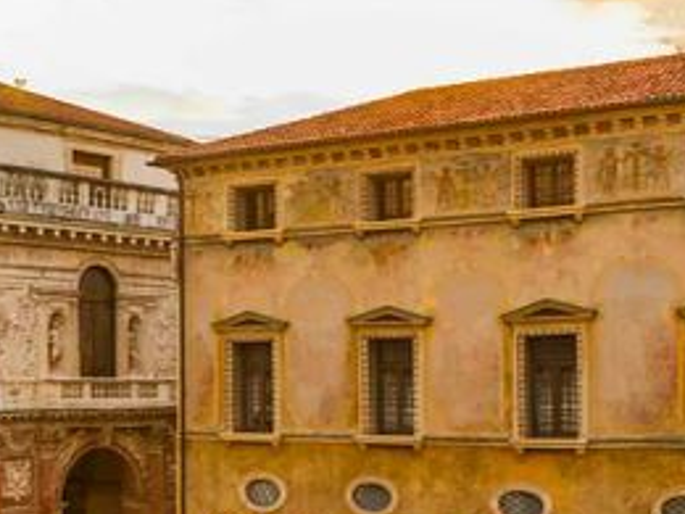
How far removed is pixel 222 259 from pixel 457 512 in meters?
8.06

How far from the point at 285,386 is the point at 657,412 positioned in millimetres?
8057

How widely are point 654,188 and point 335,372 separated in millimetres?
7656

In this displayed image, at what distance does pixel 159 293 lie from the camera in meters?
40.6

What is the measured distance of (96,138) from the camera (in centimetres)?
3997

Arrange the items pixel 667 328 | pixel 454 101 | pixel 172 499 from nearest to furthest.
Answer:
pixel 667 328 → pixel 454 101 → pixel 172 499

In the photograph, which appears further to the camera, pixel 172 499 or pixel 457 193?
pixel 172 499

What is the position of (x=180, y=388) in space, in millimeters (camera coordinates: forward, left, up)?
(29586, 3891, -3159)

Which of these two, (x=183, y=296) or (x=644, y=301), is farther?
(x=183, y=296)

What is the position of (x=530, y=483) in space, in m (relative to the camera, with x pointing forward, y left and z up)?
(25.64, -3.78, -4.61)

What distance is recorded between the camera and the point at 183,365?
96.8 ft

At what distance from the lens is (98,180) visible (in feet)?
127

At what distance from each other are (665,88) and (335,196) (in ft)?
23.4

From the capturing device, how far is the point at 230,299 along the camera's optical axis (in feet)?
95.6

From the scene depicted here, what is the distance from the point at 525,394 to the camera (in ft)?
85.1

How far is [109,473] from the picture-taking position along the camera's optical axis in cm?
4041

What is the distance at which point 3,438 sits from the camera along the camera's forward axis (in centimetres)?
3467

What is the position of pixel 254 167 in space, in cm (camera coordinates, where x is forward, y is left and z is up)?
(2908, 207, 206)

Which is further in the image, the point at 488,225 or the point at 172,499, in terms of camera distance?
the point at 172,499

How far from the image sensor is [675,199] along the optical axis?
81.6 feet

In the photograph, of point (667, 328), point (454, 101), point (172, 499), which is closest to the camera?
point (667, 328)

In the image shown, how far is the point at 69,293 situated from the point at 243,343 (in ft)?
34.1

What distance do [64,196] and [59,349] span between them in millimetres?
4667
